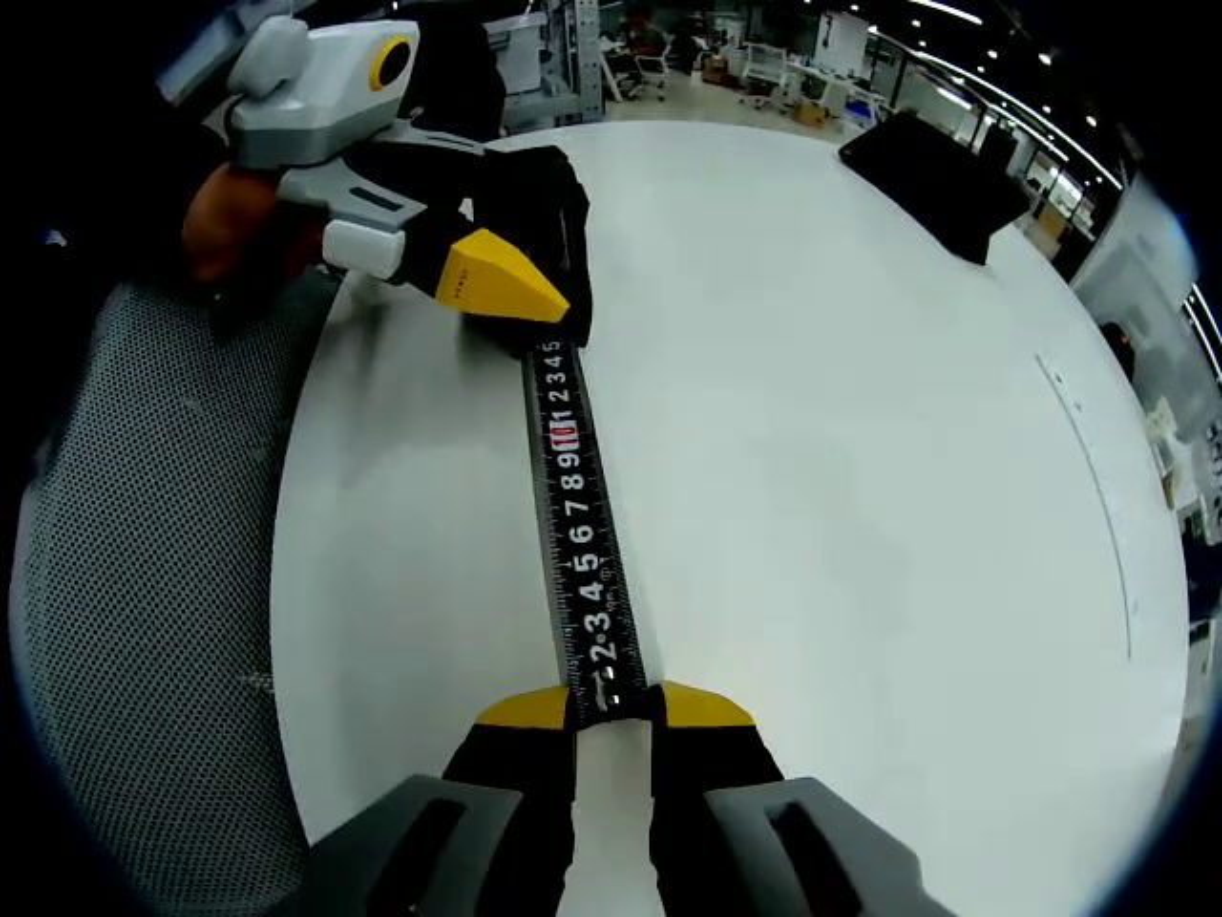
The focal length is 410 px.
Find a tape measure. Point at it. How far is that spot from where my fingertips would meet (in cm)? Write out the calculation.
Where the fingertips would meet: at (626, 669), depth: about 12.5 cm
Tape measure: at (587, 587), depth: about 12.0 cm
Ahead = object depth - fingertip depth = 12.0 - 12.5 = -0.5 cm
Right of the fingertips: about -1.2 cm
Down from the fingertips: about -3.1 cm
Total distance = sqrt(ahead^2 + right^2 + down^2) = sqrt((-0.5)^2 + (-1.2)^2 + (-3.1)^2) = 3.4 cm
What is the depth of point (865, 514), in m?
0.15
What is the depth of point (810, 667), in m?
0.13
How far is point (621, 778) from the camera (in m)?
0.11
